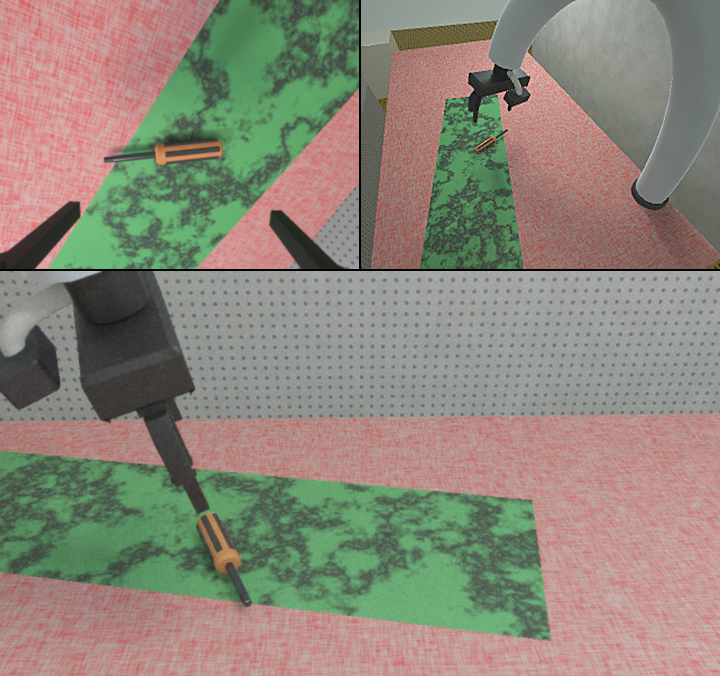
In terms of distance to the camera, between pixel <90, 152> and pixel <327, 203> the larger belongs to pixel <327, 203>.
In camera coordinates, the screwdriver at <177, 152> has a depth of 21cm.
Between pixel <301, 108> and the screwdriver at <177, 152>, the distance is 17cm.
Checking pixel <45, 55> against pixel <100, 208>, the farther from the camera turns out to be pixel <100, 208>.
